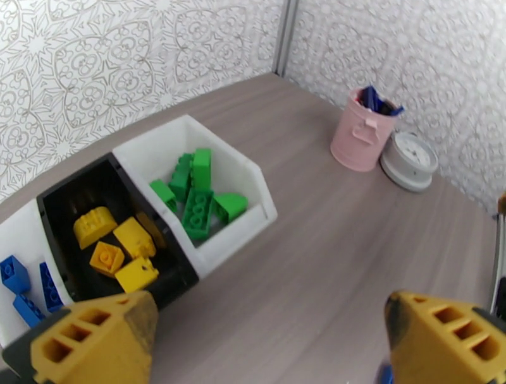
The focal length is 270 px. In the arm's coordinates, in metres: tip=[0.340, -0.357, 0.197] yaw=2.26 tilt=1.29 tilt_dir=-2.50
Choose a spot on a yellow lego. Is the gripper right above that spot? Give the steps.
Yellow lego: pixel (97, 223)
Where the gripper would land: (240, 364)
Gap right in the image: about -0.188 m
Gap up in the image: about 0.133 m
Image right, in the arm's axes = (cos(yaw), sin(yaw)) = (cos(2.26), sin(2.26)) = (-0.636, 0.772)
Image up, in the arm's axes = (-sin(yaw), cos(yaw)) = (-0.772, -0.636)
Move = gap right * image right + gap up * image up = -0.188 * (-0.636, 0.772) + 0.133 * (-0.772, -0.636) = (0.017, -0.230) m
Target = tip + move = (0.340, -0.357) + (0.017, -0.230) = (0.357, -0.587) m
Distance to move = sqrt(0.017^2 + (-0.230)^2) = 0.231 m
Lined up (within 0.02 m)? 0.231 >= 0.02, so no
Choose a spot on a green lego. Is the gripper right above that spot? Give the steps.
Green lego: pixel (199, 204)
Where the gripper would land: (240, 364)
Gap right in the image: about -0.059 m
Gap up in the image: about 0.178 m
Image right, in the arm's axes = (cos(yaw), sin(yaw)) = (cos(2.26), sin(2.26)) = (-0.636, 0.772)
Image up, in the arm's axes = (-sin(yaw), cos(yaw)) = (-0.772, -0.636)
Move = gap right * image right + gap up * image up = -0.059 * (-0.636, 0.772) + 0.178 * (-0.772, -0.636) = (-0.100, -0.159) m
Target = tip + move = (0.340, -0.357) + (-0.100, -0.159) = (0.240, -0.516) m
Distance to move = sqrt((-0.100)^2 + (-0.159)^2) = 0.188 m
Lined up (within 0.02 m)? 0.188 >= 0.02, so no
